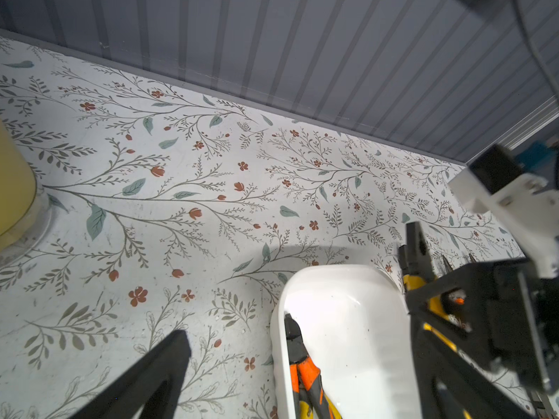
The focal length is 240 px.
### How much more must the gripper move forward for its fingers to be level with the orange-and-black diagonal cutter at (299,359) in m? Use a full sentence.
Counting only the direction the gripper points, the orange-and-black diagonal cutter at (299,359) is ahead of the jaw tips by 0.083 meters.

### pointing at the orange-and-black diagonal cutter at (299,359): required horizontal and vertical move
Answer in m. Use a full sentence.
The planar move that aligns the end effector with the orange-and-black diagonal cutter at (299,359) is 0.001 meters to the left and 0.144 meters down.

